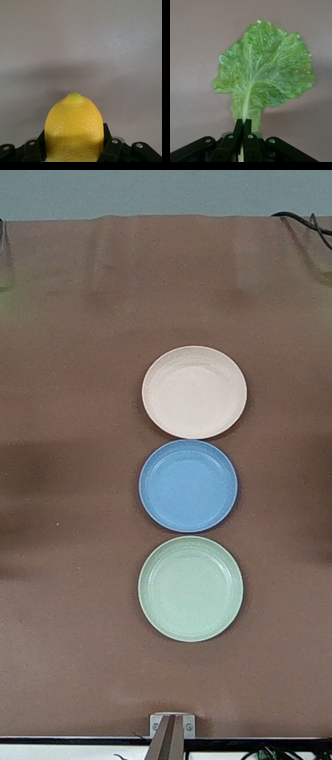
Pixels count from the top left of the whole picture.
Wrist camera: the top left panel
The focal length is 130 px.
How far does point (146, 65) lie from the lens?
21.9 centimetres

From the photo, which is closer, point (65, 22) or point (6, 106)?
point (65, 22)

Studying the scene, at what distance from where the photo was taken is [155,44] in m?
0.21

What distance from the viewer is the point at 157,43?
21.2 centimetres

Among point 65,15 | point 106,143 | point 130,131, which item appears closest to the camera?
point 106,143

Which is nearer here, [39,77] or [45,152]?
[45,152]

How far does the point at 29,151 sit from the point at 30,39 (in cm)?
17.8

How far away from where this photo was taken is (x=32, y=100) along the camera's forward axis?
0.784 ft

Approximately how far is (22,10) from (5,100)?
0.16 metres

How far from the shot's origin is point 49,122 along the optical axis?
0.409 ft

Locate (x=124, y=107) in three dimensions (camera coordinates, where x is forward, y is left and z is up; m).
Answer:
(0.233, -0.079, -0.047)

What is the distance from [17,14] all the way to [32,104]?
155mm

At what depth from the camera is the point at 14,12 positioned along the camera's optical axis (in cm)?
21.5

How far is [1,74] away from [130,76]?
227 millimetres

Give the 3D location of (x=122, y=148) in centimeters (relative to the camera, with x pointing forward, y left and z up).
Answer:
(10.6, -3.4, -5.6)

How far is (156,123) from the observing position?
23.6cm

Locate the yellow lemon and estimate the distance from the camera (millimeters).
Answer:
[74, 132], 113 millimeters

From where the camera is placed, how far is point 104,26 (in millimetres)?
212
